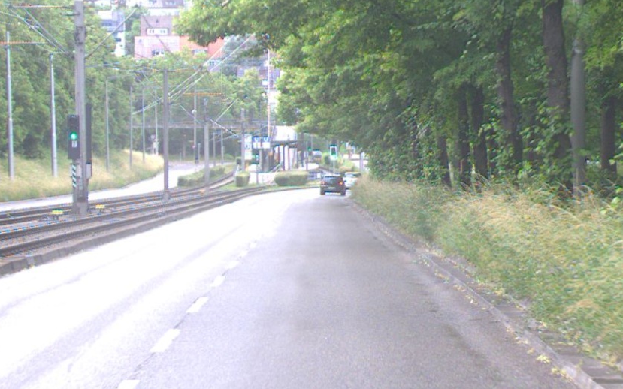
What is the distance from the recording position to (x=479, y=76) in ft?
168

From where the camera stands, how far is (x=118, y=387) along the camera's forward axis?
1773cm

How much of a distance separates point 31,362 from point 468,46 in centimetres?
3362

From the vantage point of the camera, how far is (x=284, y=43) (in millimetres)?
53669

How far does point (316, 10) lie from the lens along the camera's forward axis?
2018 inches

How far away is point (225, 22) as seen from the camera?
52945 mm

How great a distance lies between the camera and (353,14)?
2299 inches

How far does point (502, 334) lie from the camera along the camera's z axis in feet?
78.5

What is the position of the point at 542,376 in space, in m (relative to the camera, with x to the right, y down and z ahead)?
(1.73, 1.36, 19.26)

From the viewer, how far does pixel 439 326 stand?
25.3 meters

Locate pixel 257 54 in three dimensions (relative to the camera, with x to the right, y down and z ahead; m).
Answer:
(-1.12, -2.88, 53.41)

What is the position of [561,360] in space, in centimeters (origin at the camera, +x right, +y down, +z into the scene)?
(198, 130, 2038)

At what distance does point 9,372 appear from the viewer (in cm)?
1914
